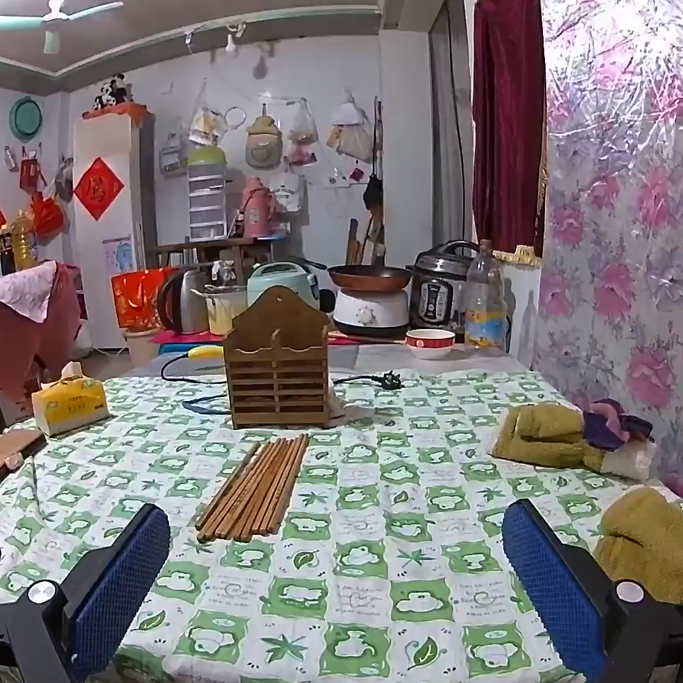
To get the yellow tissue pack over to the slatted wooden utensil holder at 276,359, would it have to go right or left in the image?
Right.
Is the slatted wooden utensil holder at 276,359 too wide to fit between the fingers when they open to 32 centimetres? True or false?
False.
